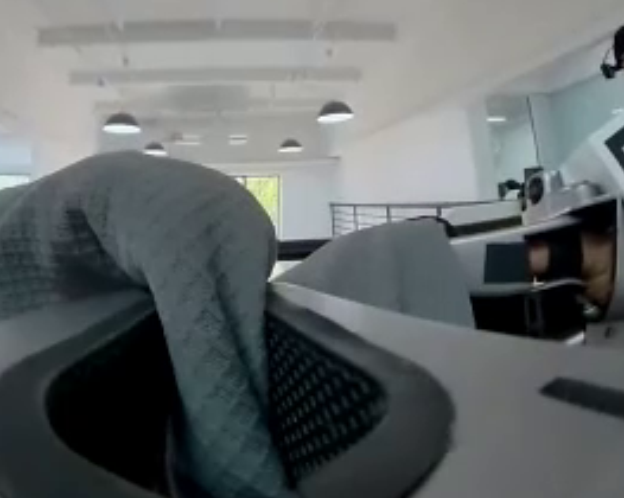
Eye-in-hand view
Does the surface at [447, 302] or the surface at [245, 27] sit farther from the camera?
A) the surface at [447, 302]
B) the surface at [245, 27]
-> B)
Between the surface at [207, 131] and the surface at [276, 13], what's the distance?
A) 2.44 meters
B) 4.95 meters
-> A)
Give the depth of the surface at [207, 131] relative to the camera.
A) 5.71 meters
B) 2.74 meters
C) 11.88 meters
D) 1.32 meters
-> A)
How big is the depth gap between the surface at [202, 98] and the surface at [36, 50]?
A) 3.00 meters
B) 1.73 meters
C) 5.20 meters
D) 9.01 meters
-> B)
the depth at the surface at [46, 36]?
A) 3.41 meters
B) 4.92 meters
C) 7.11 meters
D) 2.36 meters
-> A)
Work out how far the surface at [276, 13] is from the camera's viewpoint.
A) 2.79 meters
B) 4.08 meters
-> B)
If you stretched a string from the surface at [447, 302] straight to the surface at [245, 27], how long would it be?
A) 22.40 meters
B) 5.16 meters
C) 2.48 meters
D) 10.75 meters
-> B)
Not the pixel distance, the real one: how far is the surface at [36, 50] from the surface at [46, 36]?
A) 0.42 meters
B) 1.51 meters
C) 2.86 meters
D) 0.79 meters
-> A)
